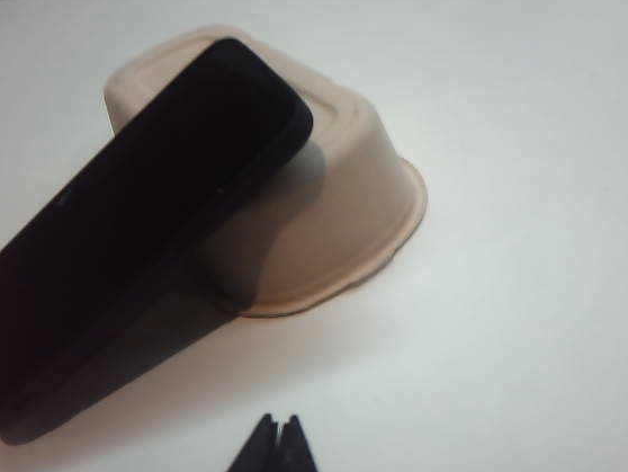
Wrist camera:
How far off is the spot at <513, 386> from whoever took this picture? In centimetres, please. 16.7
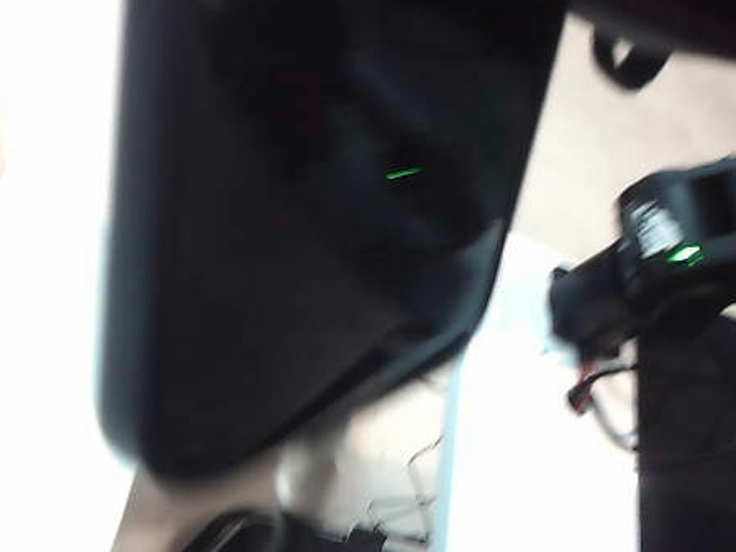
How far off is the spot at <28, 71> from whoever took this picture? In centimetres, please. 38.9
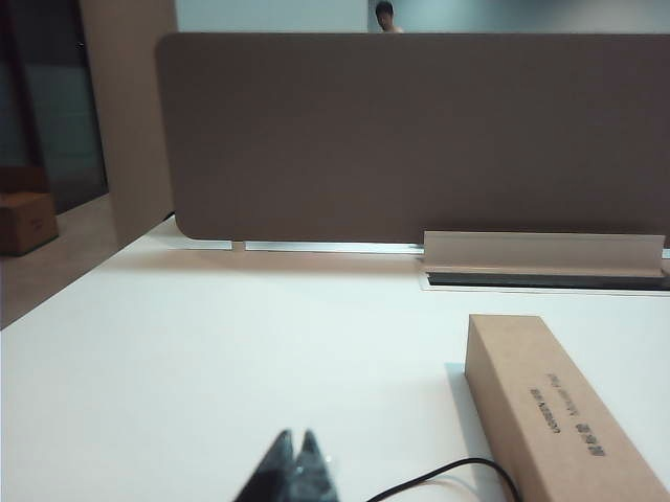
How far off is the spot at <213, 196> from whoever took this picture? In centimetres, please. 78.2
